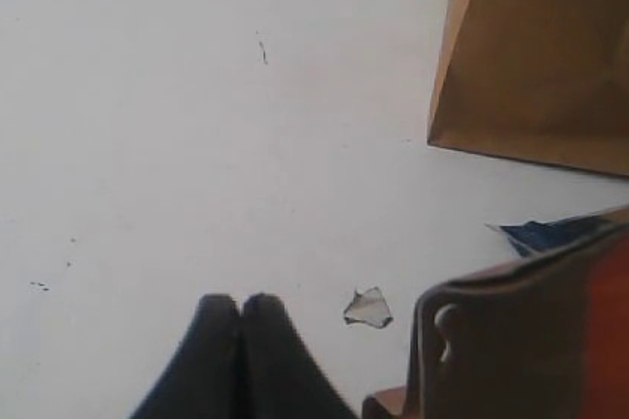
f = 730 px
- the brown pouch at pixel (x=577, y=62) offset from the jaw tips along pointing direction: 25.7 cm
